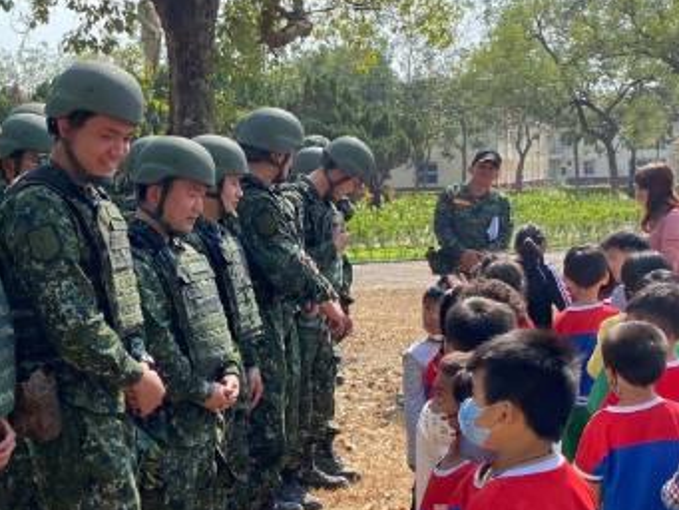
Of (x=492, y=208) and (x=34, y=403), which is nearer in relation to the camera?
(x=34, y=403)

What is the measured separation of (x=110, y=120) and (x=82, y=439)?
1.21m

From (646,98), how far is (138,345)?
57.2 metres

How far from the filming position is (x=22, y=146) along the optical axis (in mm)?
6797

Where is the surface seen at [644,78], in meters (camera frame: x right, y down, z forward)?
(14.09, -8.22, 53.03)

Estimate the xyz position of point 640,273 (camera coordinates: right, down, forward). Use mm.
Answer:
(1653, 110, 6259)

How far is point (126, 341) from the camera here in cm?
415

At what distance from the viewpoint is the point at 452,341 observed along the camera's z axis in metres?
4.23

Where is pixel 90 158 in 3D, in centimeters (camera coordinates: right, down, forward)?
(-96, -37, 409)

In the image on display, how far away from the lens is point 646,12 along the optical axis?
51.1 metres

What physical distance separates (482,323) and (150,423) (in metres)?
1.50

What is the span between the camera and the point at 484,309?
13.9 ft

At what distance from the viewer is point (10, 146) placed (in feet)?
22.3

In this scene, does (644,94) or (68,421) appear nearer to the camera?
(68,421)

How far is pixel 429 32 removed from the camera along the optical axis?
51.1 feet

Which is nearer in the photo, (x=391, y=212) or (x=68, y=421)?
(x=68, y=421)

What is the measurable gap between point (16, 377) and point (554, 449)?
1.92 meters

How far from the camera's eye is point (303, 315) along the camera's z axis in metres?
7.47

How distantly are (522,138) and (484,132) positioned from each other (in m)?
4.52

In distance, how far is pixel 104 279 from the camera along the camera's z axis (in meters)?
4.03

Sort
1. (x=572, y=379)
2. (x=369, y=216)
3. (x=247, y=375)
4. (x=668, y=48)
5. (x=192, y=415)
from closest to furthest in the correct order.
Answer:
1. (x=572, y=379)
2. (x=192, y=415)
3. (x=247, y=375)
4. (x=369, y=216)
5. (x=668, y=48)

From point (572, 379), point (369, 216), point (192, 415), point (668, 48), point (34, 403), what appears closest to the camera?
point (572, 379)

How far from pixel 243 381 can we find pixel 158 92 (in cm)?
1193
